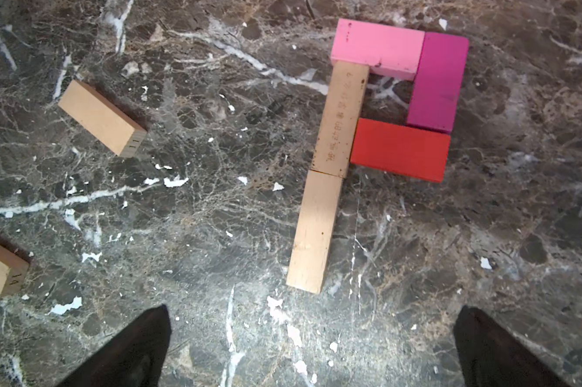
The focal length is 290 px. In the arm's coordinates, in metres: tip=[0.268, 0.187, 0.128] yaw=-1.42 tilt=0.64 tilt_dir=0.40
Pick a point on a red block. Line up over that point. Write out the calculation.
Red block: pixel (399, 148)
Spot straight below the gripper: (340, 257)
Error right in the picture ≈ 0.041 m
Error up in the picture ≈ 0.070 m
Picture right, in the arm's axes = (cos(yaw), sin(yaw)) = (cos(-1.42), sin(-1.42)) = (0.150, -0.989)
Picture up, in the arm's axes = (-sin(yaw), cos(yaw)) = (0.989, 0.150)
Move = error right × picture right + error up × picture up = 0.041 × (0.150, -0.989) + 0.070 × (0.989, 0.150) = (0.075, -0.030) m
Goal = tip + move = (0.268, 0.187) + (0.075, -0.030) = (0.343, 0.157) m
Length of the move = √(0.075² + (-0.030)²) = 0.081 m
Lined up before the move (within 0.02 m)? 0.081 ≥ 0.02, so no
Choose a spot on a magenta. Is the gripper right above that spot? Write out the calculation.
Magenta: pixel (435, 85)
Spot straight below the gripper: (340, 257)
Error right in the picture ≈ 0.065 m
Error up in the picture ≈ 0.109 m
Picture right, in the arm's axes = (cos(yaw), sin(yaw)) = (cos(-1.42), sin(-1.42)) = (0.150, -0.989)
Picture up, in the arm's axes = (-sin(yaw), cos(yaw)) = (0.989, 0.150)
Move = error right × picture right + error up × picture up = 0.065 × (0.150, -0.989) + 0.109 × (0.989, 0.150) = (0.118, -0.048) m
Goal = tip + move = (0.268, 0.187) + (0.118, -0.048) = (0.386, 0.139) m
Length of the move = √(0.118² + (-0.048)²) = 0.127 m
Lined up (within 0.02 m)? 0.127 ≥ 0.02, so no
